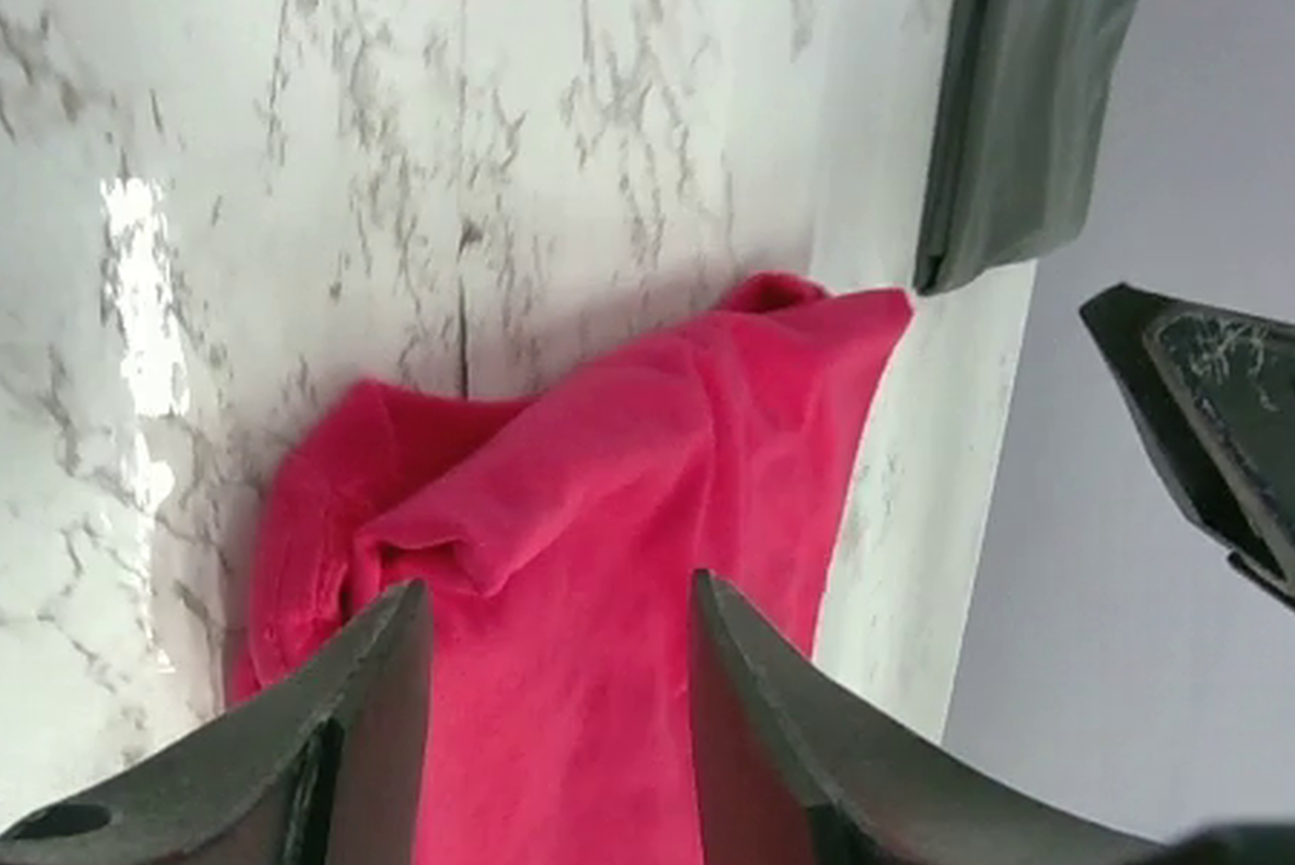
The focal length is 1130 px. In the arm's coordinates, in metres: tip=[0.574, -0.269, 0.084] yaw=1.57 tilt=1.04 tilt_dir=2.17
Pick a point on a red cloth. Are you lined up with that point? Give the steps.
Red cloth: at (558, 518)
Where the gripper would land, going straight down: (209, 484)
Gap right in the picture ≈ 0.049 m
Gap up in the picture ≈ -0.015 m
Picture right, in the arm's axes = (cos(yaw), sin(yaw)) = (cos(1.57), sin(1.57)) = (0.001, 1.000)
Picture up, in the arm's axes = (-sin(yaw), cos(yaw)) = (-1.000, 0.001)
Move = gap right × picture right + gap up × picture up = 0.049 × (0.001, 1.000) + (-0.015) × (-1.000, 0.001) = (0.015, 0.049) m
Target = tip + move = (0.574, -0.269) + (0.015, 0.049) = (0.589, -0.220) m
Length of the move = √(0.015² + 0.049²) = 0.051 m
Lined up (within 0.02 m)? 0.051 ≥ 0.02, so no
